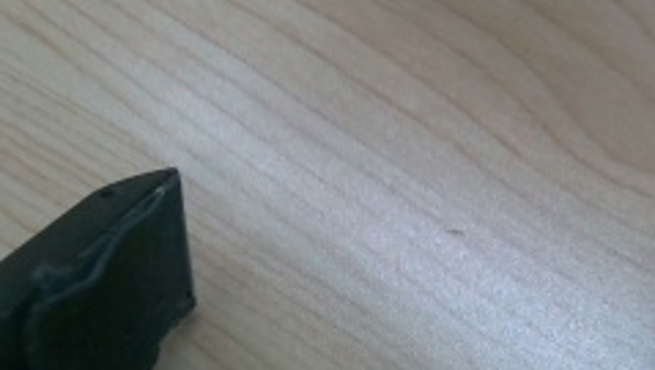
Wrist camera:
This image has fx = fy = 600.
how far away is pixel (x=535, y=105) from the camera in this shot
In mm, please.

111 mm.

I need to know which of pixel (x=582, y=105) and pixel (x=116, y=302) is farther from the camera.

Pixel (x=582, y=105).

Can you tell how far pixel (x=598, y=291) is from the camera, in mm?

96 mm.

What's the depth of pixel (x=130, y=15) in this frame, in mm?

130 mm.

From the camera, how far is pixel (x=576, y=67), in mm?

113 mm.

